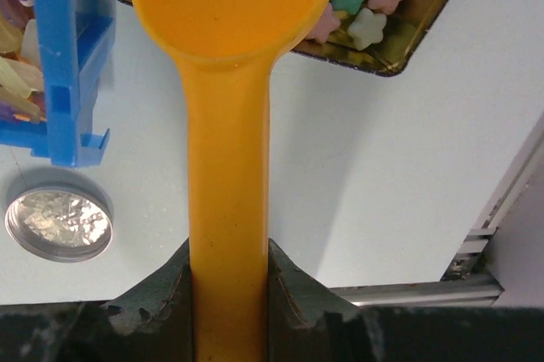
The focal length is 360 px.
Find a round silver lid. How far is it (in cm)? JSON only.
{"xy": [58, 219], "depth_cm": 31.4}
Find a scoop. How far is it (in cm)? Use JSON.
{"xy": [225, 37], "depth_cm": 8.8}
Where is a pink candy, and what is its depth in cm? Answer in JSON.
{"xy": [325, 29], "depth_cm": 21.8}
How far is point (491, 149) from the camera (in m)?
0.31
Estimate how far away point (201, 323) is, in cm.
10.4
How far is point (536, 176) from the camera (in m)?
0.35
